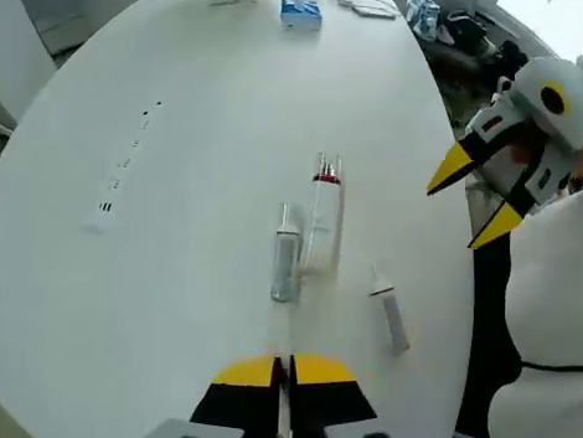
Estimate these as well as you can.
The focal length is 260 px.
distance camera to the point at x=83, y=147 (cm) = 38.6
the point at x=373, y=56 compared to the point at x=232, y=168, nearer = point at x=232, y=168
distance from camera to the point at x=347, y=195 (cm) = 37.2
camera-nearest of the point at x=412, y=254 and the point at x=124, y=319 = point at x=124, y=319
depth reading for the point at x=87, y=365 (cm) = 24.8
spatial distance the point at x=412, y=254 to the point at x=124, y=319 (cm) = 41.1
